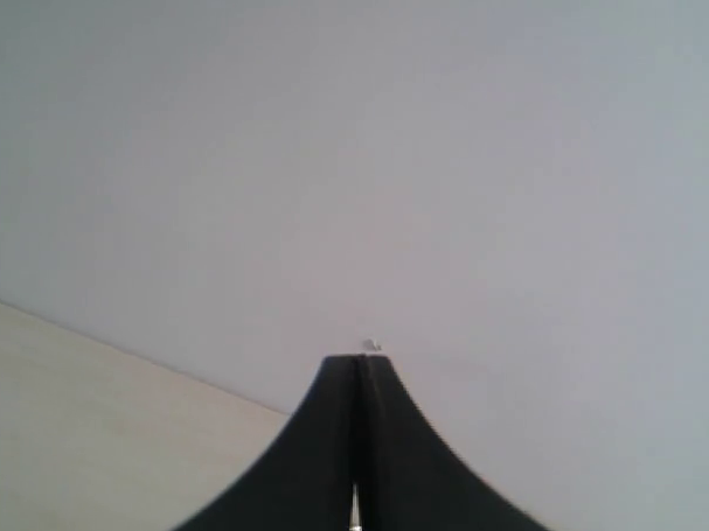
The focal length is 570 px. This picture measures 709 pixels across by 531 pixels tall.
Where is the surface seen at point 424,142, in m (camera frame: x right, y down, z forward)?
(0.077, -0.135, 0.629)

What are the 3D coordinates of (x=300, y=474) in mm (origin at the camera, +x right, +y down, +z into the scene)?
(-7, 27, 75)

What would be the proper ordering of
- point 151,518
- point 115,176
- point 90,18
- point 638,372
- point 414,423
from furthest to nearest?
point 638,372
point 115,176
point 90,18
point 151,518
point 414,423

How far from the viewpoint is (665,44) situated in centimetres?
61.1

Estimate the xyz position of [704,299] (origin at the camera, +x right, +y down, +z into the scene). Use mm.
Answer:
(427, 41, 711)

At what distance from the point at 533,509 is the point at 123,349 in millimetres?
563

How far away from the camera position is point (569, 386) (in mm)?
733

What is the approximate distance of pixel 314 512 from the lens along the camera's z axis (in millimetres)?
66

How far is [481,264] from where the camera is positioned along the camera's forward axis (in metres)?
0.677

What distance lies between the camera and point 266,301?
2.208ft

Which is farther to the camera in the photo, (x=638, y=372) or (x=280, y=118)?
(x=638, y=372)

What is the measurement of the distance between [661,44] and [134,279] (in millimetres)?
630

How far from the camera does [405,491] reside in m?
0.071

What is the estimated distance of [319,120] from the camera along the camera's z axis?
0.615 m

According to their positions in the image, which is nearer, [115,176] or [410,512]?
[410,512]

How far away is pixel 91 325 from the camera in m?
0.667

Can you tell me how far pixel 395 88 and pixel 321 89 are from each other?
0.079m

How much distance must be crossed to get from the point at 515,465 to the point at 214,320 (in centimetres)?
42.8

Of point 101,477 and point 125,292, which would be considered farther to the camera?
point 125,292

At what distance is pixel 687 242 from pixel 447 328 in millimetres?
300

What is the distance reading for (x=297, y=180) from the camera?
0.633m

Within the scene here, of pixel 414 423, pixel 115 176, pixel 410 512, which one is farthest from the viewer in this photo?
pixel 115 176

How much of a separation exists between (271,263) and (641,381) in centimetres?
48.7
